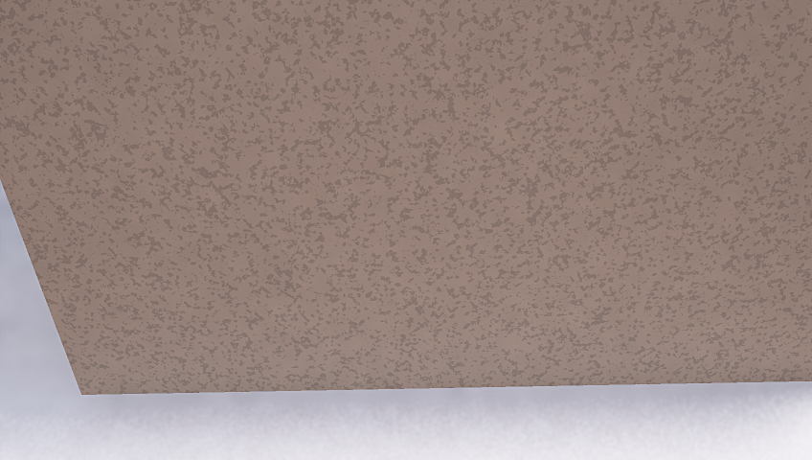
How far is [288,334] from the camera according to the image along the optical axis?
0.36 meters

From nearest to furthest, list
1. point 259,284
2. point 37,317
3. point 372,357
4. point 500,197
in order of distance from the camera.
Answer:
point 500,197 < point 259,284 < point 372,357 < point 37,317

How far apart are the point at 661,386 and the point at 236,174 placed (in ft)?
0.77

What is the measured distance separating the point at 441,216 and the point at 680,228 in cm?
10.4

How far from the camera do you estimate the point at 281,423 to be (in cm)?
36.5

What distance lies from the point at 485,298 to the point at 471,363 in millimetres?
42

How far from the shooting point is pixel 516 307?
0.35m

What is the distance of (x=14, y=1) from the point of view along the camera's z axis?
10.73 inches

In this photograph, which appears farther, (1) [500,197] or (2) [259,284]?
(2) [259,284]

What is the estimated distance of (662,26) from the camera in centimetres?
27.7

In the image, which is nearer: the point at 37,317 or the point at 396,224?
the point at 396,224

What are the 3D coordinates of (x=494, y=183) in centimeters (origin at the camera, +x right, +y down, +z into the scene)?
(3.7, -1.9, 31.5)

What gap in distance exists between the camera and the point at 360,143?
30.4cm

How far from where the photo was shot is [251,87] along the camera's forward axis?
11.46 inches

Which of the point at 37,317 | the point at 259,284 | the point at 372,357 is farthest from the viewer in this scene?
the point at 37,317

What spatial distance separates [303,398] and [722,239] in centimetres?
21.3

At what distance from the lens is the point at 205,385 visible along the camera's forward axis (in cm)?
38.1

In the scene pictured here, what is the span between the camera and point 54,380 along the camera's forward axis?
0.39 meters

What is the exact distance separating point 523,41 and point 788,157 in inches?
4.85

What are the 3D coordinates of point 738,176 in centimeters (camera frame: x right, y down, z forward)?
(13.9, -2.2, 31.3)

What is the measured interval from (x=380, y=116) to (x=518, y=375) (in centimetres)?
15.7

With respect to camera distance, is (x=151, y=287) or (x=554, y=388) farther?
(x=554, y=388)

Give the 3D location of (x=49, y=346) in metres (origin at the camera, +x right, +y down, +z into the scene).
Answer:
(-0.198, 0.065, 0.416)
